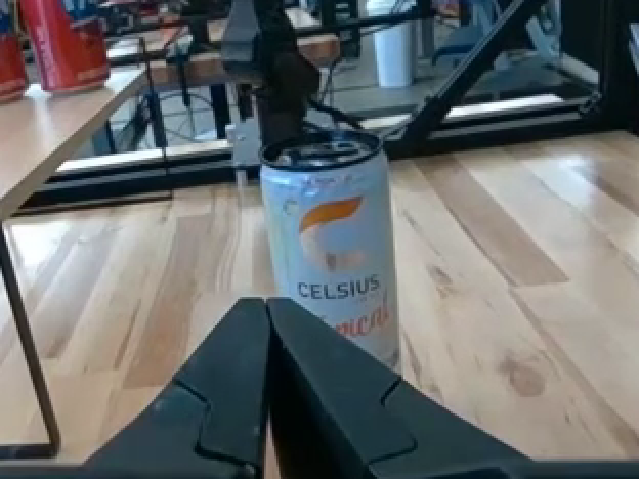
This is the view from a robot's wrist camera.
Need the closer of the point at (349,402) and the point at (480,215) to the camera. point at (349,402)
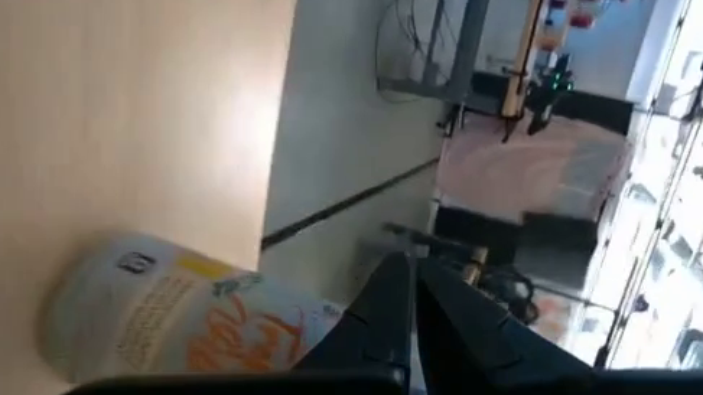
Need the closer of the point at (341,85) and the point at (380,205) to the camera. point at (341,85)
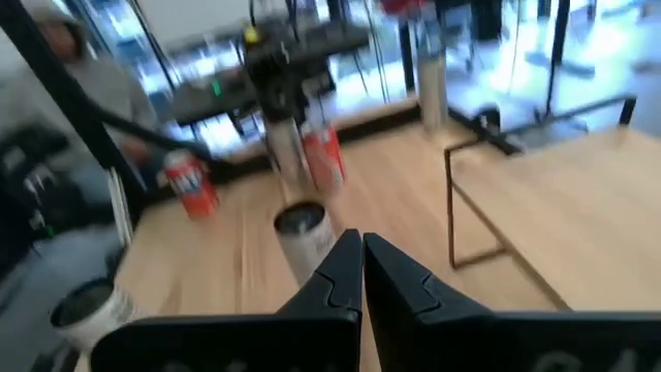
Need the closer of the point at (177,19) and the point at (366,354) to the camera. point at (366,354)
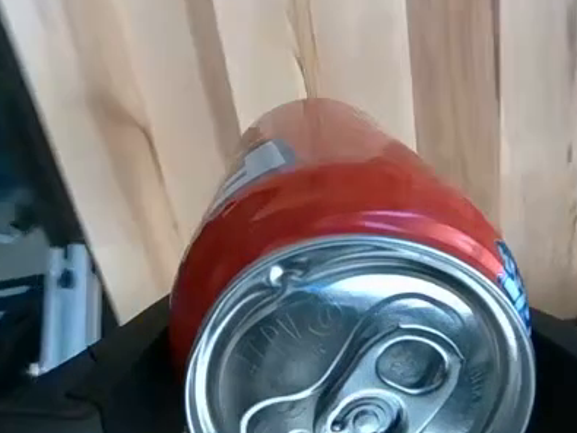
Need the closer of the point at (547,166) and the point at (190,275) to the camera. point at (190,275)
